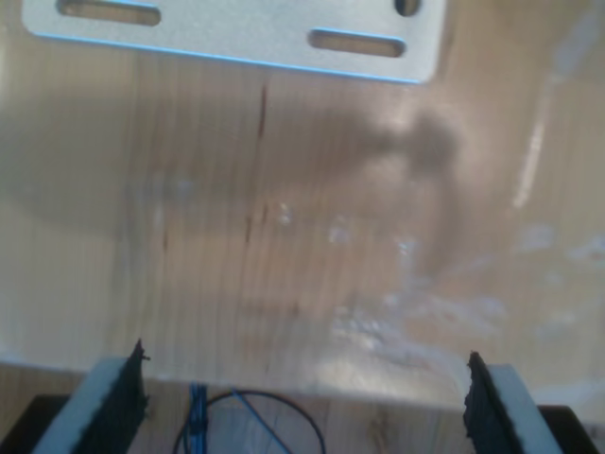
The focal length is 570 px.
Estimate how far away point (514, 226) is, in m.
0.204
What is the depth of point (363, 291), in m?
0.205
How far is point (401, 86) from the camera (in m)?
0.191
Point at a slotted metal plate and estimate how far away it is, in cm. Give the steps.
Pixel: (235, 33)
Endpoints: (80, 42), (440, 42)
Apparent span = 440 − 80 = 360 px
True span ≈ 11.4 cm
Depth = focal length × true span / apparent span = 570 × 11.4 / 360 = 18.1 cm
